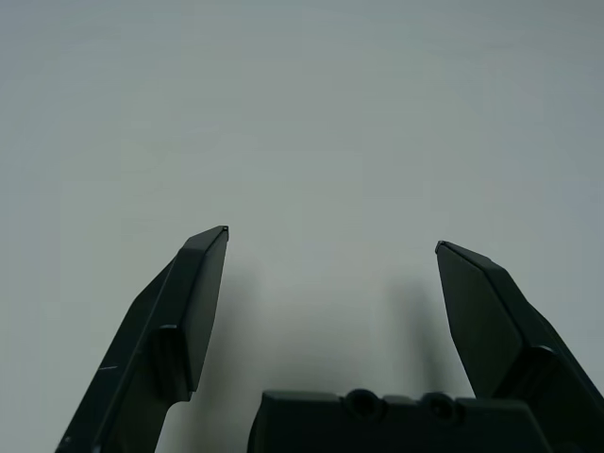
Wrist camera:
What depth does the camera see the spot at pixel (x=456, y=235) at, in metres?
0.199 metres
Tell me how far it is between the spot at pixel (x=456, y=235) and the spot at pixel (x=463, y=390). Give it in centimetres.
8.0 centimetres
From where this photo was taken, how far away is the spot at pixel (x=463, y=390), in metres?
0.154 metres
